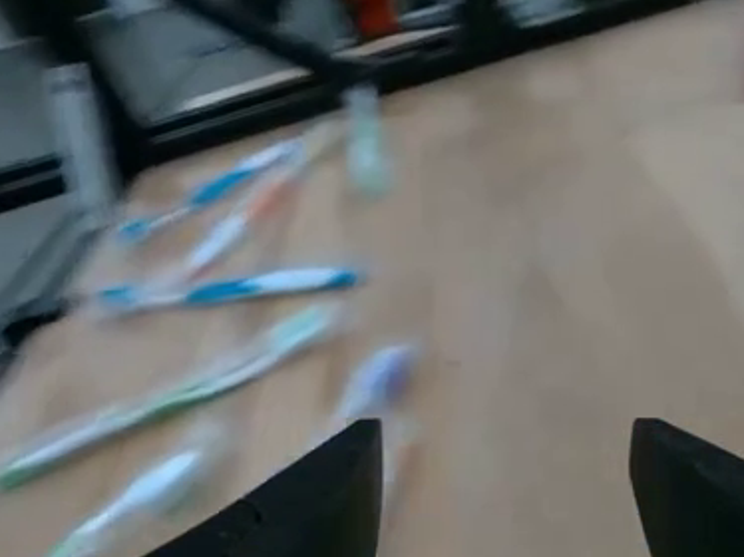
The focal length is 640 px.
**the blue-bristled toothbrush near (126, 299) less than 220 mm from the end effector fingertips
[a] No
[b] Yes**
[a]

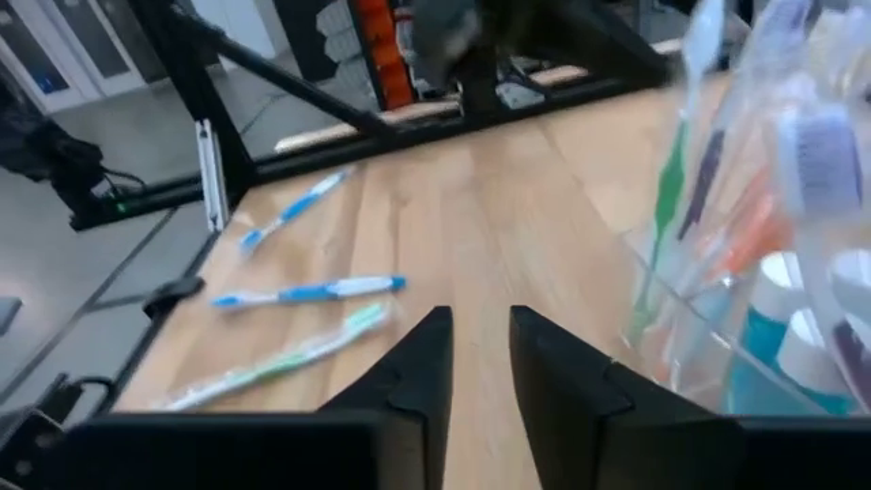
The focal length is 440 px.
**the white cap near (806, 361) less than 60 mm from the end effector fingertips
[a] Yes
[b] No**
[b]

